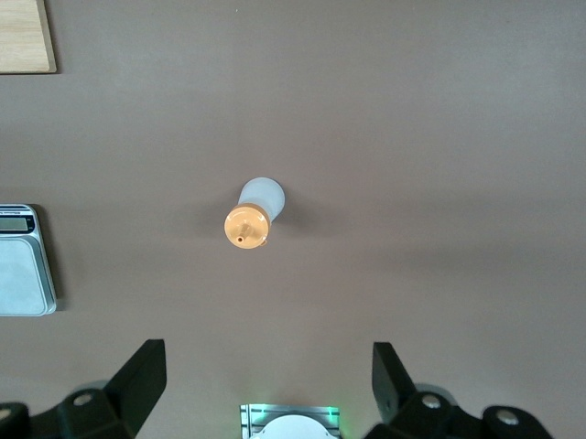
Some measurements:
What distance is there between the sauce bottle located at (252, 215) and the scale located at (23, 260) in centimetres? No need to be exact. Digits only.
44

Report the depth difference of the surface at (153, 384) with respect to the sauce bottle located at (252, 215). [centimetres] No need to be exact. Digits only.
-28

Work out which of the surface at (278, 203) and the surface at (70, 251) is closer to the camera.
surface at (278, 203)

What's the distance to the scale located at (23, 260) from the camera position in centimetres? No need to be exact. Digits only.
59

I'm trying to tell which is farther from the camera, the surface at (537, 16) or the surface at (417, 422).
surface at (537, 16)

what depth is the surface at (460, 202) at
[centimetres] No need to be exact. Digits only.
56

